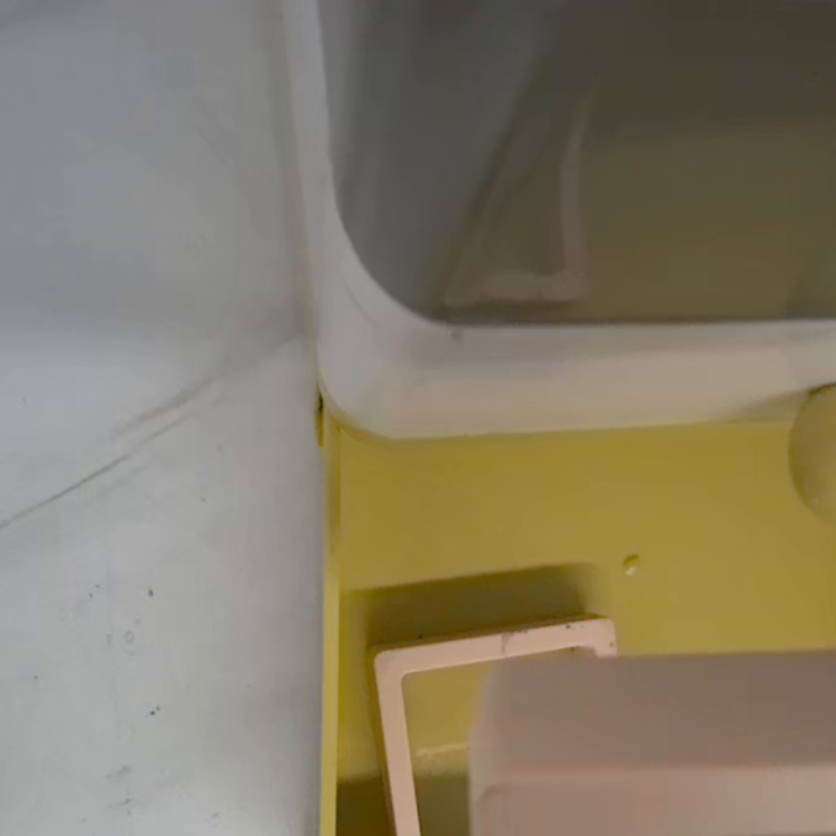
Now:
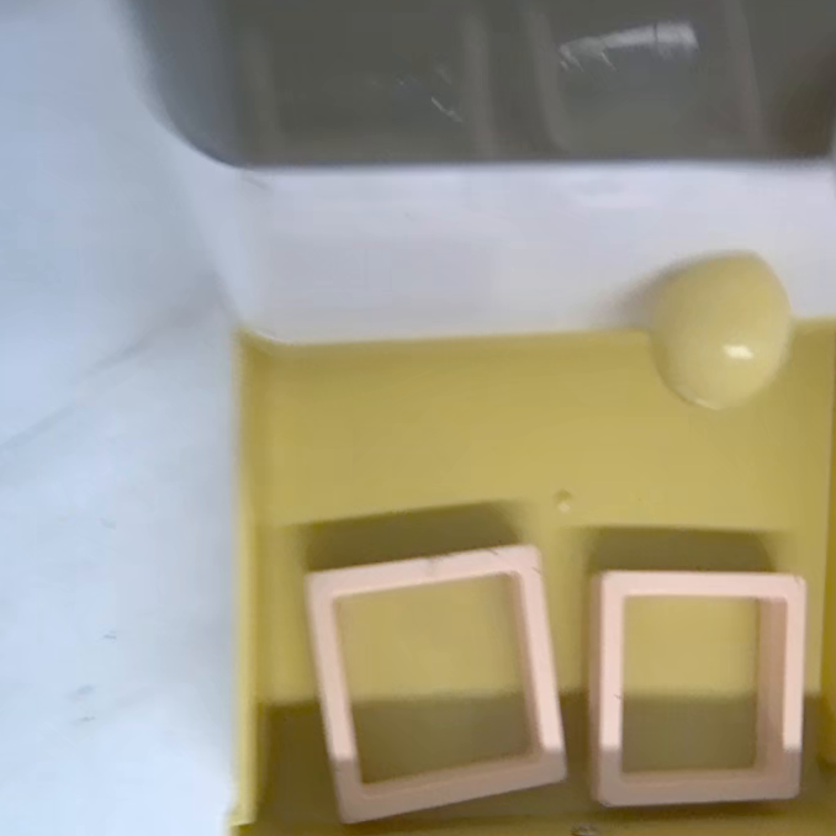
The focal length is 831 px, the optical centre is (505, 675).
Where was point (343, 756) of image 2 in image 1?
out of view
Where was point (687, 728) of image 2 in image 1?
hidden
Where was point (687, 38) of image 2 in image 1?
moved
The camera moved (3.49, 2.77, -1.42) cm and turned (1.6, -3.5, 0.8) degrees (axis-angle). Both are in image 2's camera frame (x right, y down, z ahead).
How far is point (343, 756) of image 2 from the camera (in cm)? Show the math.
Same point in image 1: out of view, so can't triangulate
Depth by eye ≈ 24.5 cm
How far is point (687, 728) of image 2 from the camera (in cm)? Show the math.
Same point in image 1: hidden, so can't triangulate
Depth by eye ≈ 28.2 cm
